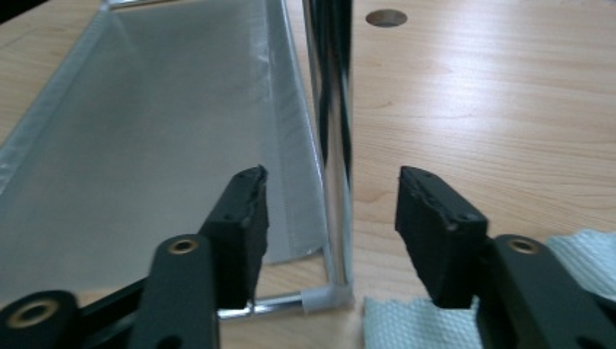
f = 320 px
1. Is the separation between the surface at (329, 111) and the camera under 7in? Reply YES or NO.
YES.
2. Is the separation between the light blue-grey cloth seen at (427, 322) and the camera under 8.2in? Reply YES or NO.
YES.
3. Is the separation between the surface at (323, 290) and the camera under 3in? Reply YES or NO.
NO.
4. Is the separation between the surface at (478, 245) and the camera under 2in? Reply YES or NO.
NO.
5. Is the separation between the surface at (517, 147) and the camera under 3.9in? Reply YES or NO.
NO.
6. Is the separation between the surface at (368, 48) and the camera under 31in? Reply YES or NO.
YES.
